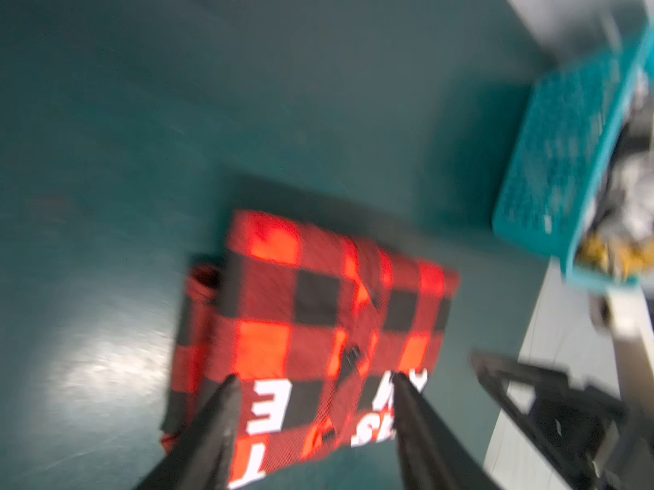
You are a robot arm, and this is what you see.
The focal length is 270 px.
Guess how far the red-and-black shirt located at (x=309, y=306) is from the lens. Answer in inches.

8.1

delta depth pixel (x=535, y=315) vs pixel (x=157, y=243) (inches)?

14.4

how about pixel (x=233, y=402), is it farther than 2 inches from the camera

Yep.

Okay, pixel (x=639, y=228) versus pixel (x=622, y=365): which one's closer to the camera?

pixel (x=622, y=365)

Where along the depth axis is pixel (x=406, y=330), counting from the camera (inches)?

10.6

